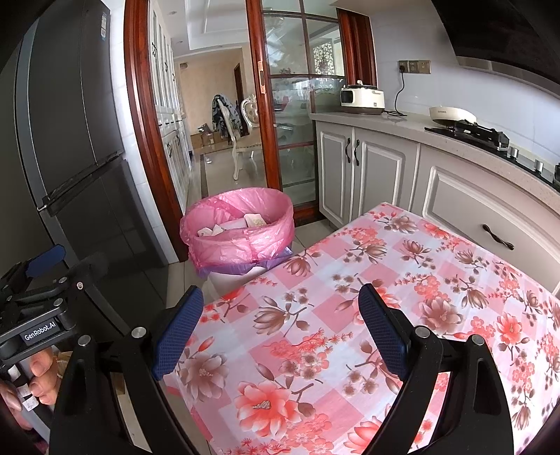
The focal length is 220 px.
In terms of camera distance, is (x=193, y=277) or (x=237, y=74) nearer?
(x=193, y=277)

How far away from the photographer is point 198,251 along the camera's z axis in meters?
0.392

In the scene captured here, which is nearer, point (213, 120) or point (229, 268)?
point (229, 268)

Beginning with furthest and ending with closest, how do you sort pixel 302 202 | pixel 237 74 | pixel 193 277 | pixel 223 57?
1. pixel 237 74
2. pixel 223 57
3. pixel 302 202
4. pixel 193 277

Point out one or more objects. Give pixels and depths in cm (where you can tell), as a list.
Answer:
- bench (402, 280): 33.0 cm
- dark refrigerator (70, 139)

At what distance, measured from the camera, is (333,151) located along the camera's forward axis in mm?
1118

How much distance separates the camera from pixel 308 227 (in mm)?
1572

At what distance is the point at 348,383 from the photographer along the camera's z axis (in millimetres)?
206

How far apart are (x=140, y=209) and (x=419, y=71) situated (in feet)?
6.087

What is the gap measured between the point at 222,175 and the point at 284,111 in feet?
6.093

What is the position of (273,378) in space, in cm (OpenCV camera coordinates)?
(-1.1, 18.5, 22.6)

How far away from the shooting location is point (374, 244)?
0.420m

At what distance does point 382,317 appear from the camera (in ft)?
0.272

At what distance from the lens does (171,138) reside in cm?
172.7

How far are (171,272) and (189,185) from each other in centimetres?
174.0

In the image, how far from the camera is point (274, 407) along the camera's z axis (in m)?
0.193

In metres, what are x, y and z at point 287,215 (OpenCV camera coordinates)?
(0.011, -0.030, 0.404)

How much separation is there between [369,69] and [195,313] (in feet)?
5.672
